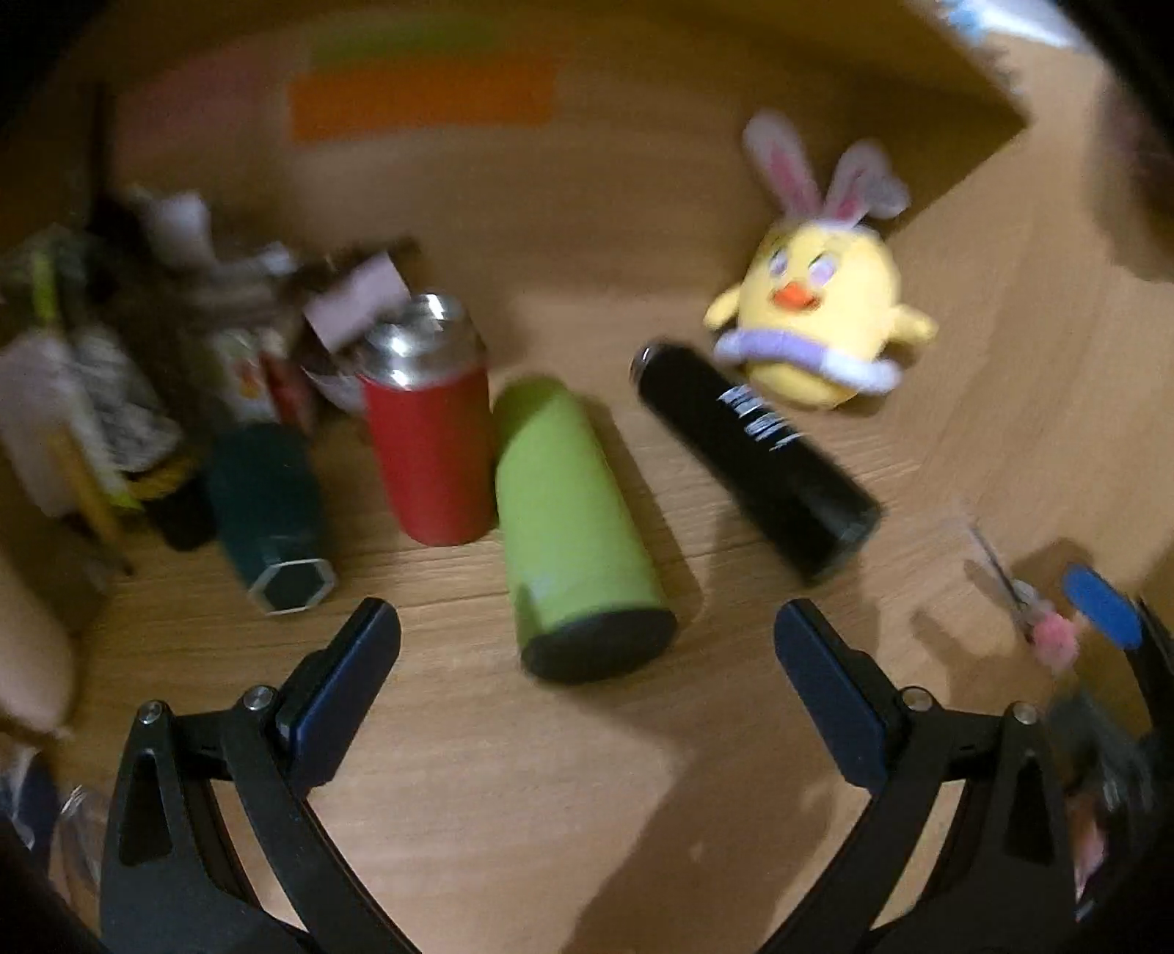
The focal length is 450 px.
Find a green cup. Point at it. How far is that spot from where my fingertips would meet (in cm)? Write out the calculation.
Where the fingertips would meet: pixel (586, 592), depth: about 13.1 cm
Green cup: pixel (593, 614), depth: about 15.5 cm
Forward = object depth - fingertip depth = 15.5 - 13.1 = 2.4 cm
Right of the fingertips: about 0.2 cm
Down from the fingertips: about 1.5 cm
Total distance = sqrt(forward^2 + right^2 + down^2) = sqrt(2.4^2 + 0.2^2 + 1.5^2) = 2.8 cm
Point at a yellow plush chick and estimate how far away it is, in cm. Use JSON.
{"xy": [825, 282], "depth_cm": 31.4}
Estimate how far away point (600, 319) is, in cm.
42.6
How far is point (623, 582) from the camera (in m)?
0.165
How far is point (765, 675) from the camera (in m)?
0.202
